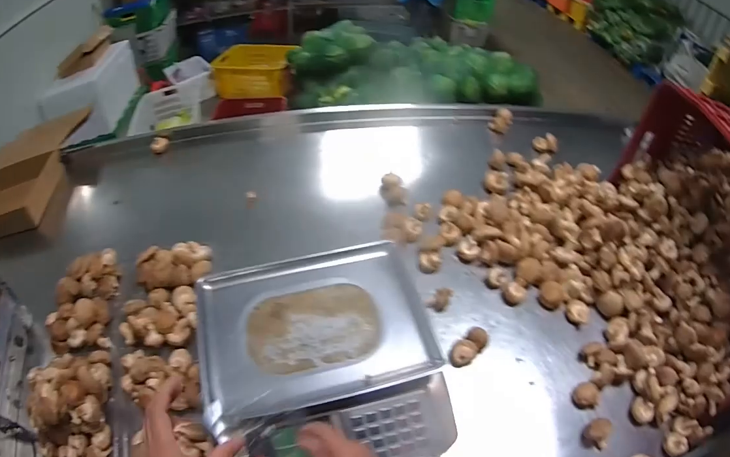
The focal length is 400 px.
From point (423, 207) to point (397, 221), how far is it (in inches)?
3.16

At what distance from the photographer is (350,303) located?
616 millimetres

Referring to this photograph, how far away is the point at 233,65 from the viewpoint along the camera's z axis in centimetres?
266.8

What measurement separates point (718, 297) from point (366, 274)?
26.62 inches

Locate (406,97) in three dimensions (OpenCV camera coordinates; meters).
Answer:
(0.206, -0.697, 2.046)

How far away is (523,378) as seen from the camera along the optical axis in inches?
24.60

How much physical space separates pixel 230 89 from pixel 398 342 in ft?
8.516

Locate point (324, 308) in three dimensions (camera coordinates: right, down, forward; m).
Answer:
(-0.064, 0.123, 0.616)

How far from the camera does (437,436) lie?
0.526 m

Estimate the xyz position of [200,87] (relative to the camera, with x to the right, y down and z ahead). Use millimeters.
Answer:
(-1180, -998, 2561)

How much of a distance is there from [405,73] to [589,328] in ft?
6.296

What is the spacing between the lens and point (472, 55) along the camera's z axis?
82.48 inches

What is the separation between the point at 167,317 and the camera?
0.658 m

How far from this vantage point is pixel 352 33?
2343 millimetres

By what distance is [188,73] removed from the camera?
2.643 m

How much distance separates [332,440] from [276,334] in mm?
229

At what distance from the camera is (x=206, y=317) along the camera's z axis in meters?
0.561
